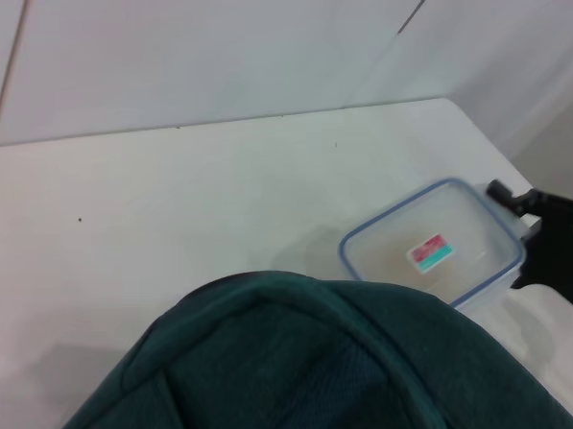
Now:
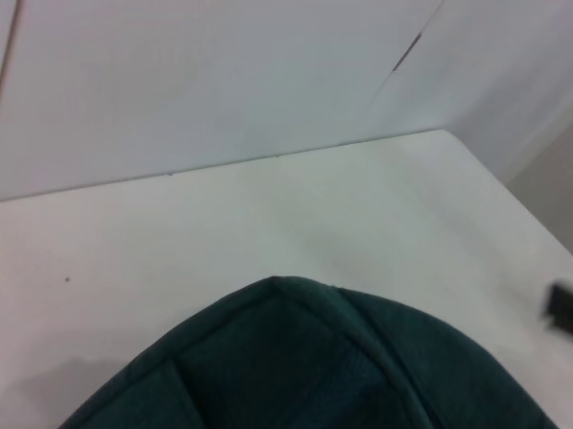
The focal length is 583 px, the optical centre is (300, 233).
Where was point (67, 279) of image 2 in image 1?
[78, 218]
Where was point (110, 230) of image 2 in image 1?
[117, 177]
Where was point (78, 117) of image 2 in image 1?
[88, 64]
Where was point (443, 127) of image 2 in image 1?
[445, 96]
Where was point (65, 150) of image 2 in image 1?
[75, 96]
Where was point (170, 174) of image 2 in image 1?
[175, 127]
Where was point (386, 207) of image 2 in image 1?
[385, 170]
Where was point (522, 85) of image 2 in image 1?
[525, 57]
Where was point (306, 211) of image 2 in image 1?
[307, 170]
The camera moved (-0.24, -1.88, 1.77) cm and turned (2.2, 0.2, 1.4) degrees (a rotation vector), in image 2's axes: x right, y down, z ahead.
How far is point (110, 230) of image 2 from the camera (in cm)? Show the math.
Same point in image 1: (117, 177)
Lens distortion: small
Corrected for the turn = (117, 177) rotated by (-2.2, -0.2, -1.4) degrees = (114, 204)
Parallax in y = 204 - 230 = -26 px
Pixels from centre = 204 - 233 = -29 px
Depth = (focal length * move down - pixels from centre * move ahead) / parallax = (583 * (-1.88) - (-29) * 1.77) / (-26) = (-1096.04 - (-51.33)) / (-26) = -1044.71 / (-26) = 40.2 cm
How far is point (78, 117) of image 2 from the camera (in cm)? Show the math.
Same point in image 1: (88, 64)
Lens distortion: small
Corrected for the turn = (88, 64) rotated by (-2.2, -0.2, -1.4) degrees = (84, 93)
Parallax in y = 93 - 117 = -24 px
Pixels from centre = 93 - 233 = -140 px
Depth = (focal length * move down - pixels from centre * move ahead) / parallax = (583 * (-1.88) - (-140) * 1.77) / (-24) = (-1096.04 - (-247.8)) / (-24) = -848.24 / (-24) = 35.3 cm
